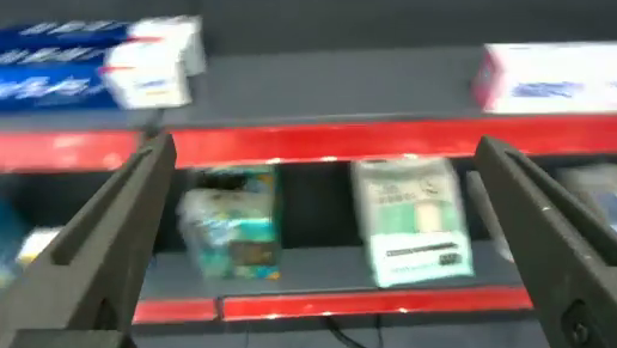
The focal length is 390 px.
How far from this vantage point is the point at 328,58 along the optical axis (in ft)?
1.60

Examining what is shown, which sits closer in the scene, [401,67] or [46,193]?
[401,67]

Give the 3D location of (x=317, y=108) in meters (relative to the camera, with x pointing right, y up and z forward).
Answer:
(0.010, 0.070, 0.416)

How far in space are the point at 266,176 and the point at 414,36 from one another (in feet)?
0.99

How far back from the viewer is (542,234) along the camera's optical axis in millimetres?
98

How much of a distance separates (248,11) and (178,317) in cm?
52.7

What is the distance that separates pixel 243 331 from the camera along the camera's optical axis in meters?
1.01

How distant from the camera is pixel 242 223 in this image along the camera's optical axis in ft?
1.91

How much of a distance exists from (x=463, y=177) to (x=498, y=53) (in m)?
0.49

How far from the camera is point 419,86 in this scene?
1.462 feet

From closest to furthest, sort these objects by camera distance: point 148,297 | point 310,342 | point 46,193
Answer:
point 148,297, point 46,193, point 310,342

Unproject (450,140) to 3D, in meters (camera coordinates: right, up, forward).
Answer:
(0.150, 0.035, 0.416)

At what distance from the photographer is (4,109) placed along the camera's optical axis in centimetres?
40.3

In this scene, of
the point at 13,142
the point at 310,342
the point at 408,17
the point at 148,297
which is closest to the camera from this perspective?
the point at 13,142

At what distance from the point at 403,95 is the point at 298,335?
30.39 inches

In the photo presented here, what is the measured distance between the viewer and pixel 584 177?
0.83m

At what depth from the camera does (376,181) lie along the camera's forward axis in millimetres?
714

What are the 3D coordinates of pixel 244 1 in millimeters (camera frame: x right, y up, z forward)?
(-97, 263, 590)

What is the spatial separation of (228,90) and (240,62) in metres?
0.06

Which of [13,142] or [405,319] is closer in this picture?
[13,142]

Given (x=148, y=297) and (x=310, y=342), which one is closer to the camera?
(x=148, y=297)

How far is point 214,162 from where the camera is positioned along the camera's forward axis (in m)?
0.41

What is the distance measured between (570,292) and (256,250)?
579 mm
